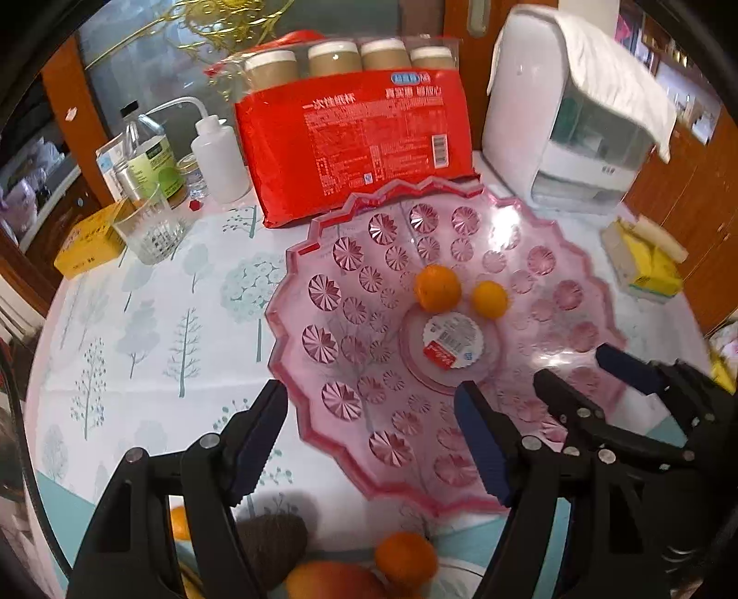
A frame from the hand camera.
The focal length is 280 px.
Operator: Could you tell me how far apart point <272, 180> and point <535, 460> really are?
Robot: about 300 millimetres
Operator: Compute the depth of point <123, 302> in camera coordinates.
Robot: about 263 millimetres
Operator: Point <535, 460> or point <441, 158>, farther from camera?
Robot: point <441, 158>
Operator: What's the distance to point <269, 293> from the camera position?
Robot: about 265 millimetres
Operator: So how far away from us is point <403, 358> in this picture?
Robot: about 228 millimetres
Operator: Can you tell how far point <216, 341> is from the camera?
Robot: about 238 millimetres
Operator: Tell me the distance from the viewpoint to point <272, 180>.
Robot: about 257 millimetres
